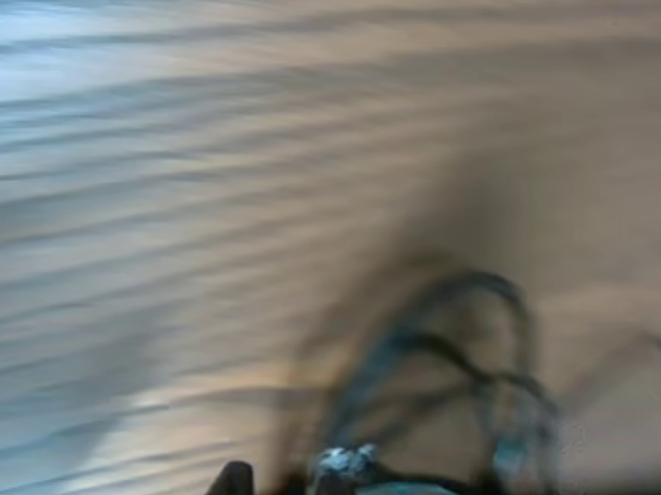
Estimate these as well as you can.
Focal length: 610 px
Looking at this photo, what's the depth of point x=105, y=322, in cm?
Somewhere near 12.4 centimetres.
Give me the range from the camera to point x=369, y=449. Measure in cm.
Somewhere near 19.1 centimetres.
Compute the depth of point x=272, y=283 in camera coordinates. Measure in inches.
Estimated at 5.9 inches.
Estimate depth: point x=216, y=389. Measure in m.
I'd say 0.147 metres.
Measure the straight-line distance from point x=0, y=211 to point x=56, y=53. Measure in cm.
That's roughly 3.0 centimetres.
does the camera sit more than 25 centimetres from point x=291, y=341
No.
